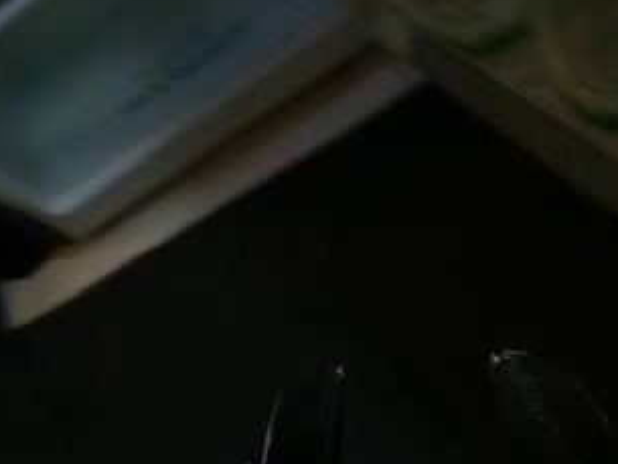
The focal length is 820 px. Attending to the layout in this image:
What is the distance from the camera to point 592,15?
26.6 cm

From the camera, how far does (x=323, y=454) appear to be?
8.3 cm

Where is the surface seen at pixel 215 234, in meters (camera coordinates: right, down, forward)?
(-0.100, 0.003, 0.864)

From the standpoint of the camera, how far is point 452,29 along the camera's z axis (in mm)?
337

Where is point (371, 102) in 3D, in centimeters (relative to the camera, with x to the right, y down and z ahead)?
(6.3, -13.2, 82.1)

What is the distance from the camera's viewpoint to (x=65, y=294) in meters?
0.94

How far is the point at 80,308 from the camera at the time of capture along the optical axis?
92.7 centimetres

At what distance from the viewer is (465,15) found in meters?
0.32

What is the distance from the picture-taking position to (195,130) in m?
0.85

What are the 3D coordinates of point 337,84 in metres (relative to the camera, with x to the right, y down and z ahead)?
(0.029, -0.156, 0.851)

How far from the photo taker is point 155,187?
89.8 centimetres

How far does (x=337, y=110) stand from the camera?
0.84 m
